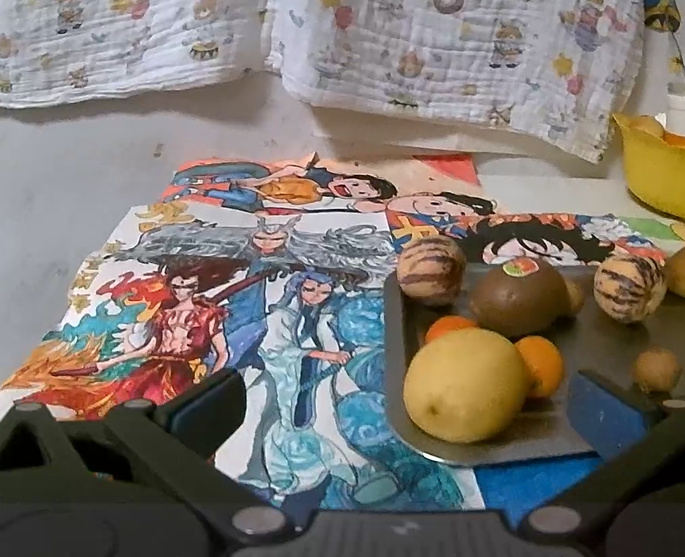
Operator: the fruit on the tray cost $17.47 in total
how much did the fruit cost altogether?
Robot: $17.47 in total
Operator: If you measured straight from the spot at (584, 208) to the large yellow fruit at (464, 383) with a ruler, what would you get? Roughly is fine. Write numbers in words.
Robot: Forty-two centimetres.
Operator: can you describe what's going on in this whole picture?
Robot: a dark metal tray of assorted fruit sits on top of colorful anime-style posters, with the black jaws of a gripper in the foreground. a white cloth printed with little cartoon figures hangs along the back, and there's a yellow basket or bowl at the right edge.
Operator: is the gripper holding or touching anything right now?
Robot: it doesn't look like it's holding anything, the jaws are open and empty.
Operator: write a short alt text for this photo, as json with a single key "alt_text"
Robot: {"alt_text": "a gripper's view of a dark tray of mixed fruit resting on colorful anime-style posters"}
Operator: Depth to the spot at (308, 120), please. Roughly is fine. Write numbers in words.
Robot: Sixty centimetres.
